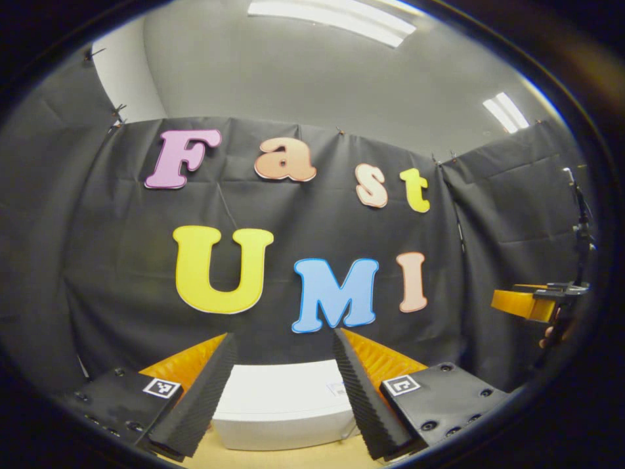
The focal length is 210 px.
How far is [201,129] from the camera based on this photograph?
754mm

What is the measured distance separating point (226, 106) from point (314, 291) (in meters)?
2.364

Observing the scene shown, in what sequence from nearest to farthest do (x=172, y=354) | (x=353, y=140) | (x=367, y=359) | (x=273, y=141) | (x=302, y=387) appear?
1. (x=367, y=359)
2. (x=302, y=387)
3. (x=172, y=354)
4. (x=273, y=141)
5. (x=353, y=140)

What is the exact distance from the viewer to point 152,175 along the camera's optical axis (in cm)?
63.0

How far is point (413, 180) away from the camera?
1.079 meters

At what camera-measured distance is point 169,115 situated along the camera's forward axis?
1738 mm

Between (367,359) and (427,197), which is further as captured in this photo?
(427,197)

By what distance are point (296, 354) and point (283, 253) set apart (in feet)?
1.433

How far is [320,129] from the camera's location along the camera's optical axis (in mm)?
960

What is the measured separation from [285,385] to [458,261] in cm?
107.0

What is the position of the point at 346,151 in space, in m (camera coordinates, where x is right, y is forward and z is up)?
(0.185, 0.975, 0.472)

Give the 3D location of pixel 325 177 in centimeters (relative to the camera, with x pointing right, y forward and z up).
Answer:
(6.4, 89.1, 28.5)

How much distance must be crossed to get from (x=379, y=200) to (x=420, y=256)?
0.371 meters

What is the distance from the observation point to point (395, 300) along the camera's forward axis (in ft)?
2.768

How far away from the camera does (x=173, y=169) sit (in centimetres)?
67.0

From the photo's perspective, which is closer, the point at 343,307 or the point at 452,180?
the point at 343,307

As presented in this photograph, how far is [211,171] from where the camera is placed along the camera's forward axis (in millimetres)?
733
